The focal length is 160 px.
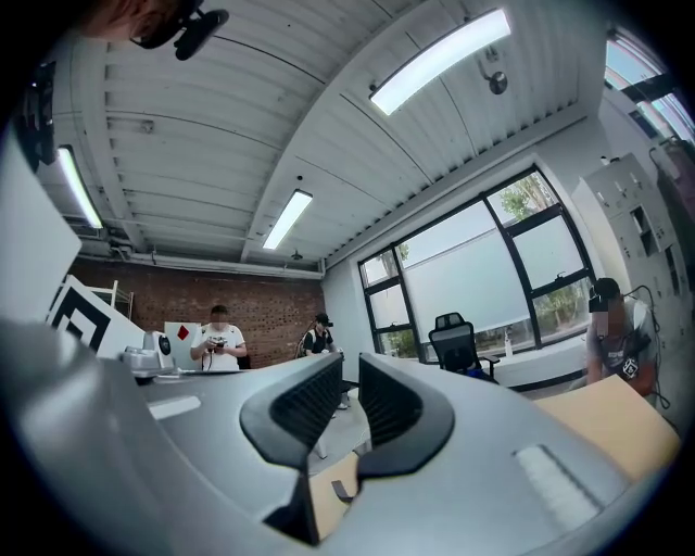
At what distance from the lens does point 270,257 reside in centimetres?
319.6

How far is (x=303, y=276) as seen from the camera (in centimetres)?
347.4

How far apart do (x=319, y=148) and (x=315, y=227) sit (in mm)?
1360

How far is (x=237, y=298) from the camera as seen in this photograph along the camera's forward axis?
264.5 cm

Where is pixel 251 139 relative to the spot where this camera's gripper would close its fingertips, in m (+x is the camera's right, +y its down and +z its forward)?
(-0.888, -1.242, 0.947)

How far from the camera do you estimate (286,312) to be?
125.82 inches

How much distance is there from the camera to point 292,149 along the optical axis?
1.11 meters

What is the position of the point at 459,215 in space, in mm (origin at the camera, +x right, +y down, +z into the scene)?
(1601, -885, 2121)

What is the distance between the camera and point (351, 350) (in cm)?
308.1

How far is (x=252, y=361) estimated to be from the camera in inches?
96.34

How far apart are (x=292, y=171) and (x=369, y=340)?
294.0 centimetres

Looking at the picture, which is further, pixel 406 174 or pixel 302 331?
pixel 302 331

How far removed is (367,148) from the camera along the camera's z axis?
142.0 cm

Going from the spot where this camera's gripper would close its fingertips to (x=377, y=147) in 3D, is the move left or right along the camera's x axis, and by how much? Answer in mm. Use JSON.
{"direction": "right", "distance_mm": 256}

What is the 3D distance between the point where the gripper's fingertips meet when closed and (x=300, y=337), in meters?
3.51

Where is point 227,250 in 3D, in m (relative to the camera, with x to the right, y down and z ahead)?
(-2.328, -0.449, 2.577)

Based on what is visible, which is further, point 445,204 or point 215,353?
point 445,204

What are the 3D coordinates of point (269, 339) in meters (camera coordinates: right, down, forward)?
(-1.581, 1.234, 2.788)

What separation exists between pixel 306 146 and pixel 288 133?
21.4 cm

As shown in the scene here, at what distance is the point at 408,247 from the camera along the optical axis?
2757 mm

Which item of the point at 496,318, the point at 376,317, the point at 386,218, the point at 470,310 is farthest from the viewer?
the point at 376,317

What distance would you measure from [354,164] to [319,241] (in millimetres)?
1687

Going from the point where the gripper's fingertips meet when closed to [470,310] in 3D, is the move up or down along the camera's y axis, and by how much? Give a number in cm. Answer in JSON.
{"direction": "down", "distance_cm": 43.5}

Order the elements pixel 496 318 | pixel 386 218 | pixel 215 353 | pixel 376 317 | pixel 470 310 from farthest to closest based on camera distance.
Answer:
pixel 376 317
pixel 386 218
pixel 470 310
pixel 496 318
pixel 215 353

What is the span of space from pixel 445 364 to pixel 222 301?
11.478 ft

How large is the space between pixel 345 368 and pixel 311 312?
4.719 feet

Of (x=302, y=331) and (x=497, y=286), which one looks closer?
(x=497, y=286)
